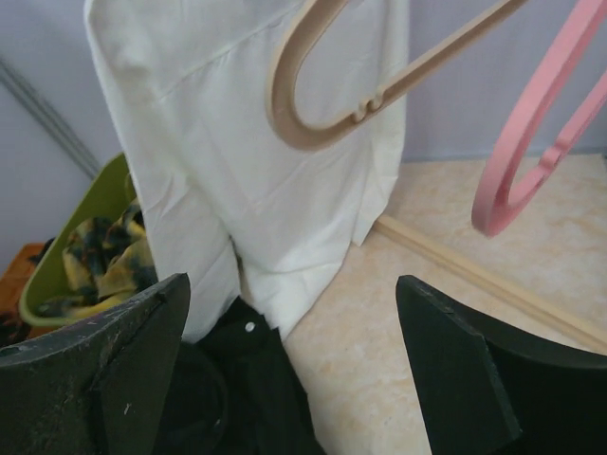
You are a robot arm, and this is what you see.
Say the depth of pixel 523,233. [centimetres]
Roughly 59.1 centimeters from the viewpoint.
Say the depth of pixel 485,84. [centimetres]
Roughly 63.1 centimeters from the viewpoint.
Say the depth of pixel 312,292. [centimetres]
Roughly 60.2 centimeters from the viewpoint.
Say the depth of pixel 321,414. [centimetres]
Roughly 49.2 centimeters from the viewpoint.
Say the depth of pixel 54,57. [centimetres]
Roughly 76.6 centimeters from the viewpoint.
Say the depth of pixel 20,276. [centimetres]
Roughly 76.4 centimeters from the viewpoint.
